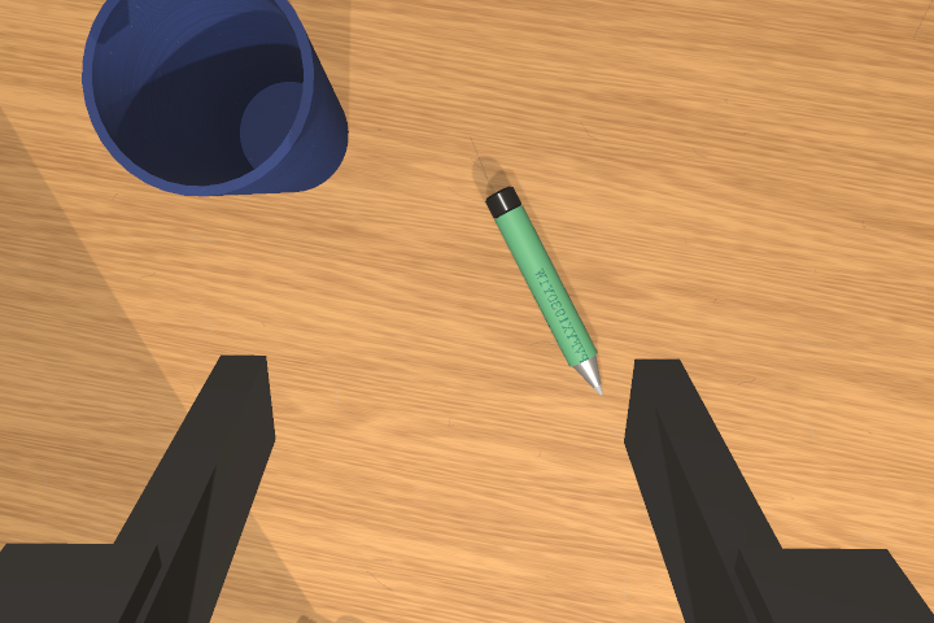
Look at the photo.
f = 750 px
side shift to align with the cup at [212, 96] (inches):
left: 3.6
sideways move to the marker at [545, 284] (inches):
right: 1.5
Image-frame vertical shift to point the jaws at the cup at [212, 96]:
up
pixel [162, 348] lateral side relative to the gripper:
left
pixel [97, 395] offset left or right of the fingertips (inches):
left: 6.1
